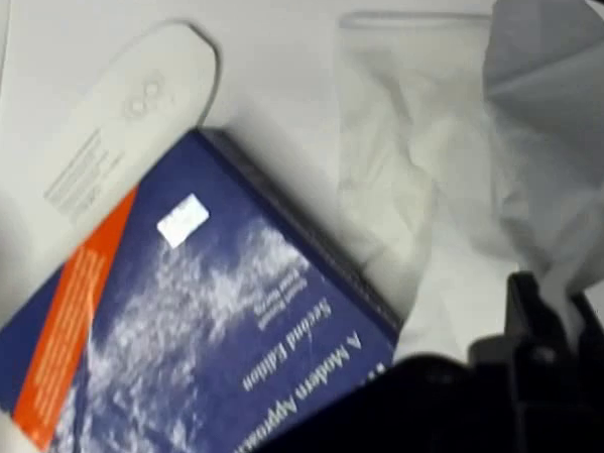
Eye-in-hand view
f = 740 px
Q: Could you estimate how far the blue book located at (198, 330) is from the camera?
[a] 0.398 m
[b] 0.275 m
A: a
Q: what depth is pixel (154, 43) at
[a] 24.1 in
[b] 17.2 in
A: b
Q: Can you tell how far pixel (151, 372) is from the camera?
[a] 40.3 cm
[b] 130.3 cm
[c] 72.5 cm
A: a
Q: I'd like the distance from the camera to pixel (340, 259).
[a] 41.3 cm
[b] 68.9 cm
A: a
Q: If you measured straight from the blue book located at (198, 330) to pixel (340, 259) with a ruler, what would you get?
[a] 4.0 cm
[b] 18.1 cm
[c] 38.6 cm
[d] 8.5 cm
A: d
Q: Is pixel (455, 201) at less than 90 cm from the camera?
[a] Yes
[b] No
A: a
